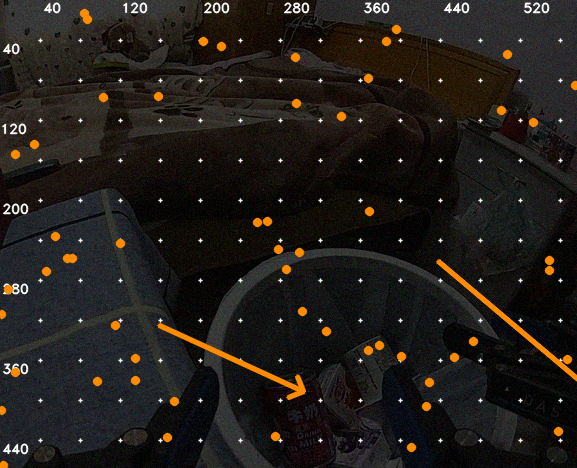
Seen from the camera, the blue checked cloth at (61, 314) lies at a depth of 205 millimeters.
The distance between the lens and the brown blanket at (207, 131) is 639 millimeters.
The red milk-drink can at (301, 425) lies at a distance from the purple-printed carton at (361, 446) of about 63 millimeters.
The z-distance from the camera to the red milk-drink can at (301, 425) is 238 millimeters.
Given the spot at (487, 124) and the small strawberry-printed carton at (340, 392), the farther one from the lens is the spot at (487, 124).
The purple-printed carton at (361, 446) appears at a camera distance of 244 millimeters.
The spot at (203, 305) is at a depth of 684 millimeters.
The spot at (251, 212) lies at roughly 636 millimeters from the camera.
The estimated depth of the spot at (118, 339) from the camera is 197 millimeters.
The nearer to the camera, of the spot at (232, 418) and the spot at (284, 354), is the spot at (232, 418).
